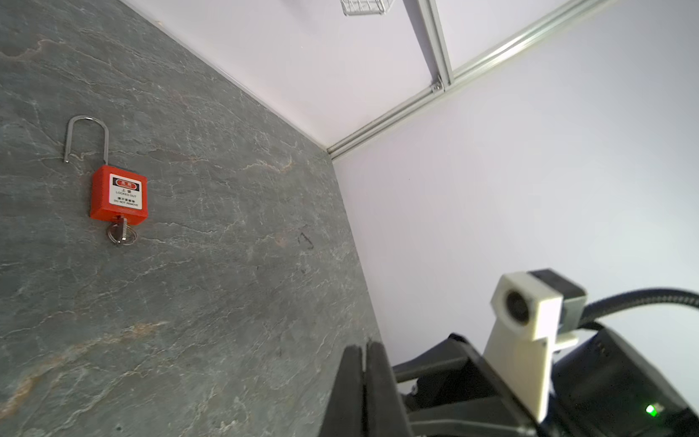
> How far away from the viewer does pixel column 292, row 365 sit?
41.3 cm.
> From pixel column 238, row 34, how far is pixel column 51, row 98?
32.0 cm.
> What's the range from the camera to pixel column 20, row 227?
22.4 cm.
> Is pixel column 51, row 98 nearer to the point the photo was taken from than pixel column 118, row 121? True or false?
True.
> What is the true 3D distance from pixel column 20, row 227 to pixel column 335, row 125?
67.1 cm.
